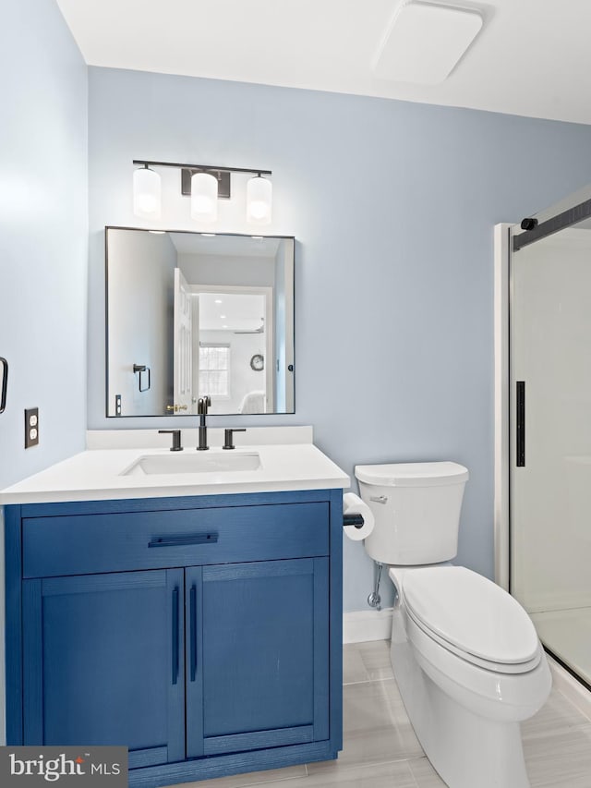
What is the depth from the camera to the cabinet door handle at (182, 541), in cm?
123.6
